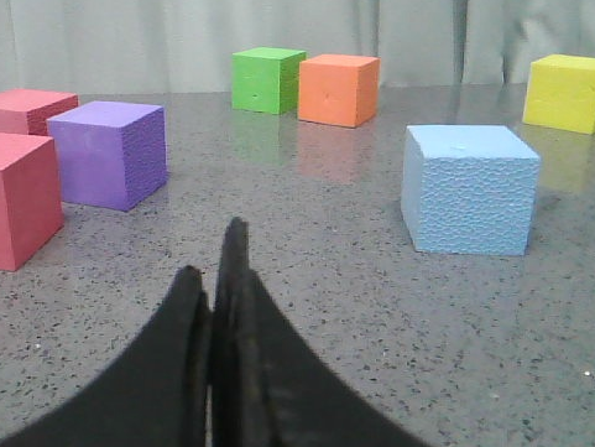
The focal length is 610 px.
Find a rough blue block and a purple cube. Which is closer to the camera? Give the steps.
Rough blue block: at (471, 176), depth ≈ 33.4 cm
Purple cube: at (108, 141), depth ≈ 40.1 cm
Compare the depths: 33.4 < 40.1
Closer to the camera: rough blue block
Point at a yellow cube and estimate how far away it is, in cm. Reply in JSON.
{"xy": [570, 95], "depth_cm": 56.4}
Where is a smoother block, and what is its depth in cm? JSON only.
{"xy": [265, 73], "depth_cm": 64.5}
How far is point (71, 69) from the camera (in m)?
0.749
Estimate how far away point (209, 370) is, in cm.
10.7
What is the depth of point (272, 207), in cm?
41.7
